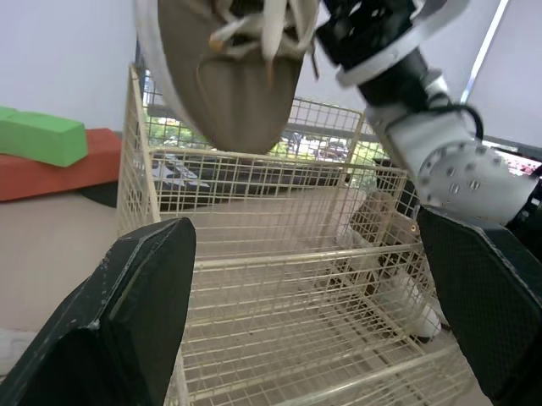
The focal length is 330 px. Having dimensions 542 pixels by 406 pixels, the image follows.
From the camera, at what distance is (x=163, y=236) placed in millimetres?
75

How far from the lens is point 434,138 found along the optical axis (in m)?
0.22

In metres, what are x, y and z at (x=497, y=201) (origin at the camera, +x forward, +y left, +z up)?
(0.189, -0.128, -0.001)

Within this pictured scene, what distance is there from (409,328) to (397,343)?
2.1 centimetres

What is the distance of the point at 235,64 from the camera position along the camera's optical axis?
0.582ft

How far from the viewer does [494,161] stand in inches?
7.58

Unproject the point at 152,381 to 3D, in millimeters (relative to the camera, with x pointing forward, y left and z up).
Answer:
(64, 24, -35)

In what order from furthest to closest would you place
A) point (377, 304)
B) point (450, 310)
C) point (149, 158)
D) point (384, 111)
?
1. point (377, 304)
2. point (384, 111)
3. point (149, 158)
4. point (450, 310)

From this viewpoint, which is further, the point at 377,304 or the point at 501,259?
the point at 377,304

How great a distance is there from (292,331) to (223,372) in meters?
0.09

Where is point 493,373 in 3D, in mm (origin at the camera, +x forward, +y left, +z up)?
(67, -44, -35)

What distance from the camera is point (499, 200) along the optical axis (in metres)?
0.19

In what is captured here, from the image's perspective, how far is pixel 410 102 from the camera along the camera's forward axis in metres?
0.22

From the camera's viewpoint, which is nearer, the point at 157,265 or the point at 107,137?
the point at 157,265

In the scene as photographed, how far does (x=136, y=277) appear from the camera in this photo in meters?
0.06

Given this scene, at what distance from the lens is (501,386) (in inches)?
2.55

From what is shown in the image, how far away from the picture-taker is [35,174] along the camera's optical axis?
0.41 metres

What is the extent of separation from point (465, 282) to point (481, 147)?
0.518 feet

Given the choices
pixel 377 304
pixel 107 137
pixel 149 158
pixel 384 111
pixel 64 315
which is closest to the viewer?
pixel 64 315

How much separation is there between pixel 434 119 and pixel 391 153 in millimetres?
38

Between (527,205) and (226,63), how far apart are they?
18.1 cm

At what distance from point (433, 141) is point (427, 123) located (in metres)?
0.01
